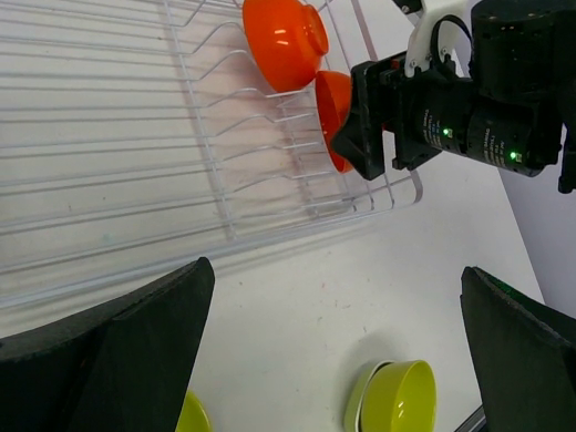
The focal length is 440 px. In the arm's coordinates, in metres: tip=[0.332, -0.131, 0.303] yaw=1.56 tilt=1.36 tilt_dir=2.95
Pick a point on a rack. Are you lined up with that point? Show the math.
Rack: pixel (153, 155)
Going straight down, the gripper lands at: (122, 348)
Error right in the image ≈ -0.011 m (measured in the arm's xy plane; from this camera angle, the point appears right of the landing spot)
Error up in the image ≈ 0.178 m
Image right, in the arm's axes = (cos(yaw), sin(yaw)) = (cos(1.56), sin(1.56)) = (0.011, 1.000)
Image up, in the arm's axes = (-sin(yaw), cos(yaw)) = (-1.000, 0.011)
Move = error right × image right + error up × image up = -0.011 × (0.011, 1.000) + 0.178 × (-1.000, 0.011) = (-0.178, -0.009) m
New position = tip + move = (0.332, -0.131) + (-0.178, -0.009) = (0.154, -0.140) m
Distance to move = √((-0.178)² + (-0.009)²) = 0.178 m
Lined up (within 0.02 m)? 0.178 ≥ 0.02, so no
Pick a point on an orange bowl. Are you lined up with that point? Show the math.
Orange bowl: pixel (286, 36)
Going straight down, the gripper lands at: (122, 348)
Error right in the image ≈ 0.064 m
Error up in the image ≈ 0.298 m
Image right, in the arm's axes = (cos(yaw), sin(yaw)) = (cos(1.56), sin(1.56)) = (0.011, 1.000)
Image up, in the arm's axes = (-sin(yaw), cos(yaw)) = (-1.000, 0.011)
Move = error right × image right + error up × image up = 0.064 × (0.011, 1.000) + 0.298 × (-1.000, 0.011) = (-0.297, 0.067) m
New position = tip + move = (0.332, -0.131) + (-0.297, 0.067) = (0.035, -0.064) m
Distance to move = √((-0.297)² + 0.067²) = 0.304 m
Lined up (within 0.02 m)? 0.304 ≥ 0.02, so no
